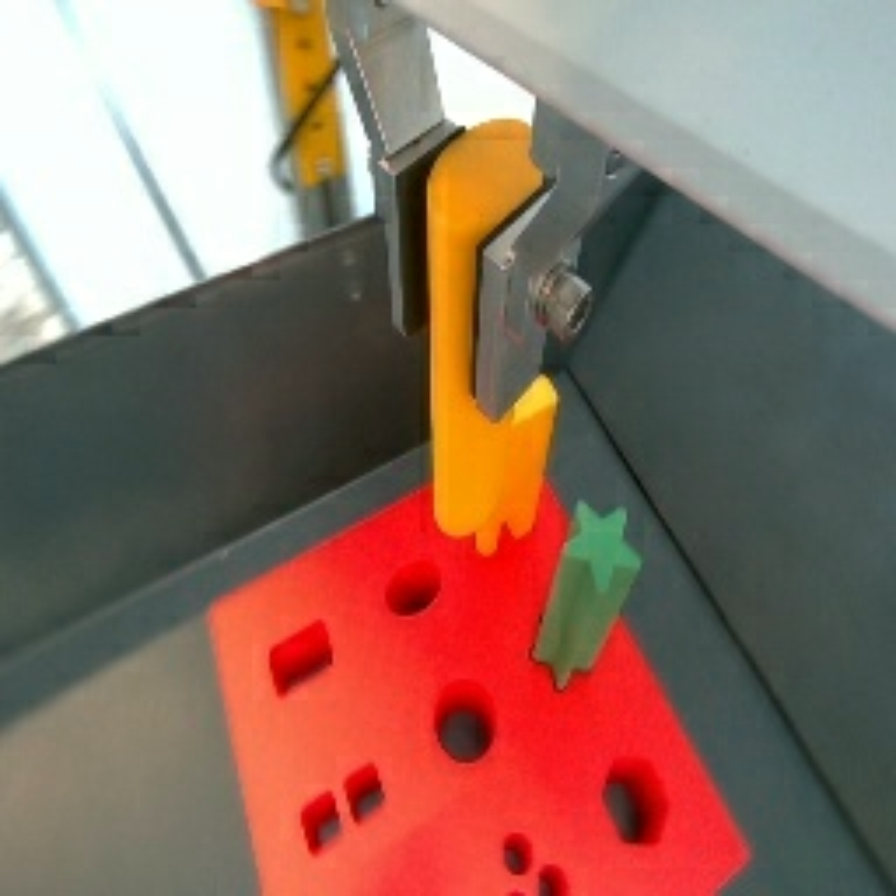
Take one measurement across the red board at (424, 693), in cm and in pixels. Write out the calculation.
Real size ≈ 25.6 cm
Edges: (225, 693), (663, 693)
Size in the image = 663 - 225 = 438 px
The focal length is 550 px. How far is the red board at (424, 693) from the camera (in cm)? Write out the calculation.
Distance from the camera = focal length * real size / size in the image = 550 * 25.6 / 438 = 32.1 cm
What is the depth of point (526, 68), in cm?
7.7
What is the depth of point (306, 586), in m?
0.35
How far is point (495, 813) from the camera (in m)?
0.29
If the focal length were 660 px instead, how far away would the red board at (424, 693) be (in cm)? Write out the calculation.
Distance from the camera = focal length * real size / size in the image = 660 * 25.6 / 438 = 38.6 cm
